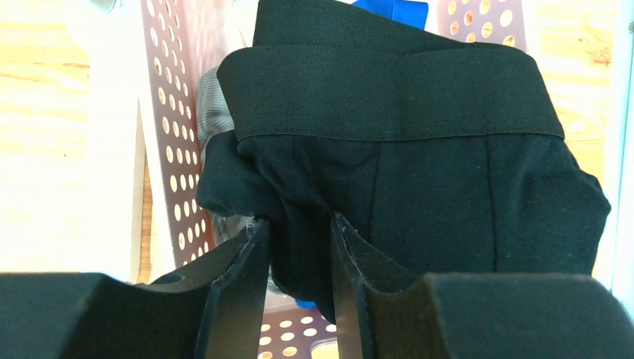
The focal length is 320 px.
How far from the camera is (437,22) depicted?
25.1 cm

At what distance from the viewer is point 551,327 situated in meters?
0.030

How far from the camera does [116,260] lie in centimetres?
20.5

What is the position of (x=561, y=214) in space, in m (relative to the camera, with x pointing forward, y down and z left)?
(0.125, 0.014, -0.097)

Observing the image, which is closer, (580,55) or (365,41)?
(365,41)

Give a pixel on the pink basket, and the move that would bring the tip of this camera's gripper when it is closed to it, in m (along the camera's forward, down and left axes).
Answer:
(176,150), offset (0.022, -0.034, 0.068)

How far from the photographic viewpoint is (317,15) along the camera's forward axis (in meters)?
0.135

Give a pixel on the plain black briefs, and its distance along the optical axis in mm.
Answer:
(403, 150), 128 mm

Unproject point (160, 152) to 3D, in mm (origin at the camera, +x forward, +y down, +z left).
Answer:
(150, -12, 72)

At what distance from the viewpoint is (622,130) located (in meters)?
0.300

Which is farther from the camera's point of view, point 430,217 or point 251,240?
point 430,217

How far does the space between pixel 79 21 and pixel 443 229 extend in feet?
0.769

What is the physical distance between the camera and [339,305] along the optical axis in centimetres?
10.0

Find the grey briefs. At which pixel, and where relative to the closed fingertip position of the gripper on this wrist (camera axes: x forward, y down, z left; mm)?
(212, 105), offset (53, -65, 58)

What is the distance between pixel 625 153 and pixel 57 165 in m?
0.486

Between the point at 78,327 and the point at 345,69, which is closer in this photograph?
the point at 78,327

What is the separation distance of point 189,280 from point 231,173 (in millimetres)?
68

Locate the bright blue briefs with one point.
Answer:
(392, 10)

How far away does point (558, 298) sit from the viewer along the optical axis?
3.2 centimetres

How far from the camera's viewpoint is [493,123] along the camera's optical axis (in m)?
0.125

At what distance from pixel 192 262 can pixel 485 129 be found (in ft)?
0.378
